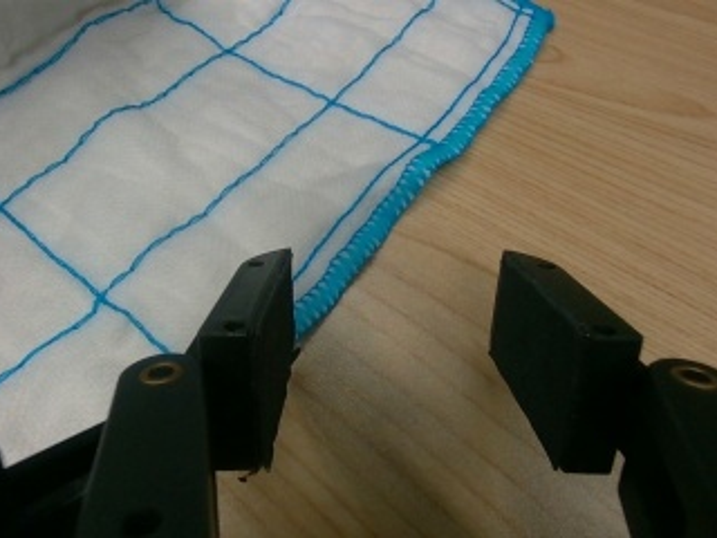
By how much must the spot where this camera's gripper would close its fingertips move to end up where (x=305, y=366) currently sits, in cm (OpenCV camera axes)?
(-1.8, 1.6, 0.1)

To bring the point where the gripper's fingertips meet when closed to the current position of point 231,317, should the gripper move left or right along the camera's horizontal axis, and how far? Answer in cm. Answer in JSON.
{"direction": "left", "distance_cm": 2.5}

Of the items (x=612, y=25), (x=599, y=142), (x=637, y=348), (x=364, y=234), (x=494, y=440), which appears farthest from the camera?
(x=612, y=25)

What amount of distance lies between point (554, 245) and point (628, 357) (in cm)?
6.9

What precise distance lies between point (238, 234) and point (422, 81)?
0.083 m

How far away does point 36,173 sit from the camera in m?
0.143

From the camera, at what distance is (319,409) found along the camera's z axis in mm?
108

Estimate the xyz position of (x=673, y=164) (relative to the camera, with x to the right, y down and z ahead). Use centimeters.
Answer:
(9.4, -3.1, 14.7)

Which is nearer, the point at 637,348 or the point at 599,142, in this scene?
the point at 637,348

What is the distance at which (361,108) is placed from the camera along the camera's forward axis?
0.519 feet

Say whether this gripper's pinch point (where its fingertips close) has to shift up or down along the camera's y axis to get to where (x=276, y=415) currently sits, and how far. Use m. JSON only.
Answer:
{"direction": "down", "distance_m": 0.018}

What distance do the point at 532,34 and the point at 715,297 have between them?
0.360 ft

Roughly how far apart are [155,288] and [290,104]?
75mm

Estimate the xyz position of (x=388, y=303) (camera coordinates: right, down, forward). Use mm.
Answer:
(7, 9, 122)

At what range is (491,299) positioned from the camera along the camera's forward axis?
0.123 m

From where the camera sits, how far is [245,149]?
0.489 ft

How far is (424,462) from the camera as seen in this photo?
0.336 ft

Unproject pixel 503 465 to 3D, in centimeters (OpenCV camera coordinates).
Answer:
(3.0, 4.1, 10.3)

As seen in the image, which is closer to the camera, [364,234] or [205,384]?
[205,384]

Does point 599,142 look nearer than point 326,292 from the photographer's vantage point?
No

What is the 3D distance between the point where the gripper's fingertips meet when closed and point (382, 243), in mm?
23

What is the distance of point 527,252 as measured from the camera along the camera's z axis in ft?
0.427

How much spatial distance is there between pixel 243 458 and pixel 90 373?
6.1 cm

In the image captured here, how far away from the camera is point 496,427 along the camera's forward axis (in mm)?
107

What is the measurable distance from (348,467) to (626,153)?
0.123 m

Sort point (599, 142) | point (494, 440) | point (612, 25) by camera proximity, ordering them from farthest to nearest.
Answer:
1. point (612, 25)
2. point (599, 142)
3. point (494, 440)

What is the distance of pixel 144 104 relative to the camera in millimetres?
159
